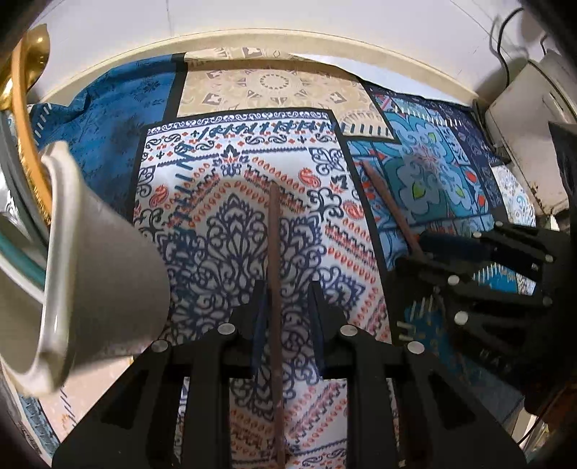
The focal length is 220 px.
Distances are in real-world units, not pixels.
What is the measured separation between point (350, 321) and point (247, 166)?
129 mm

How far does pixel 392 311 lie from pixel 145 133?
0.807 ft

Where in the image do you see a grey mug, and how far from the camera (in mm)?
[104, 281], 52 mm

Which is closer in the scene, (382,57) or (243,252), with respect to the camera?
(243,252)

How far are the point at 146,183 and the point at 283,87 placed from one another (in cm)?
16.0

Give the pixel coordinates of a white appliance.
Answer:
[523, 119]

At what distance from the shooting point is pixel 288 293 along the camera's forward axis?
0.13 meters

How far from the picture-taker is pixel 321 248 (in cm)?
14.3

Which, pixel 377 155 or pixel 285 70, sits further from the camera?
pixel 285 70

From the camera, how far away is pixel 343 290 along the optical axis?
13.6cm

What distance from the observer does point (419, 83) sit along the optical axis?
0.24 m

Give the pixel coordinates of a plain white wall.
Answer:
[288, 21]

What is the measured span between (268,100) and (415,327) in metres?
0.23

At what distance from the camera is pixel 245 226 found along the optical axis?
0.459 ft

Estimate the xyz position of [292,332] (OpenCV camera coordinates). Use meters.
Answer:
(0.002, 0.059, 0.123)

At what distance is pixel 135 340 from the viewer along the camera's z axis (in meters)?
0.08

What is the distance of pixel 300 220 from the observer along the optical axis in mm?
147

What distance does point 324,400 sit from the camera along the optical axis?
11.0cm

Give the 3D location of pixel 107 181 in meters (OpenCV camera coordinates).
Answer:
(-0.149, -0.042, 0.133)

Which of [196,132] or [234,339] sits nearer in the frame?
[234,339]
